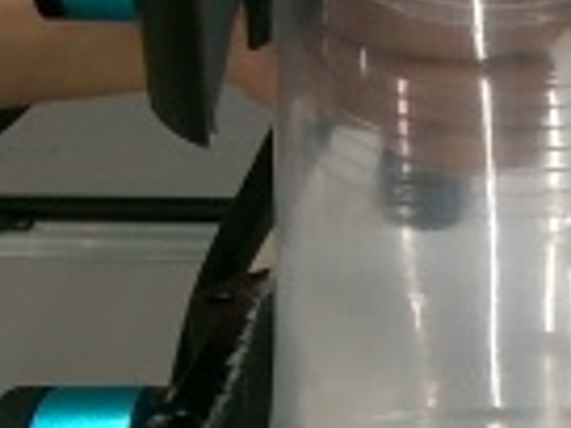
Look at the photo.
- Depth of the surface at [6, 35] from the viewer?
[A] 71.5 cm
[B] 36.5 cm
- [B]
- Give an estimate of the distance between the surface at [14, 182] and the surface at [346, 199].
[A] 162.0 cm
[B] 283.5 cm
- [A]
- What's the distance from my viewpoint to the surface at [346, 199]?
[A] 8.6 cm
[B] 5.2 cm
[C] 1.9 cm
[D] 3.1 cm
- [A]
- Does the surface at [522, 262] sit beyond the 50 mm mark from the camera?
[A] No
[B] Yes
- [B]
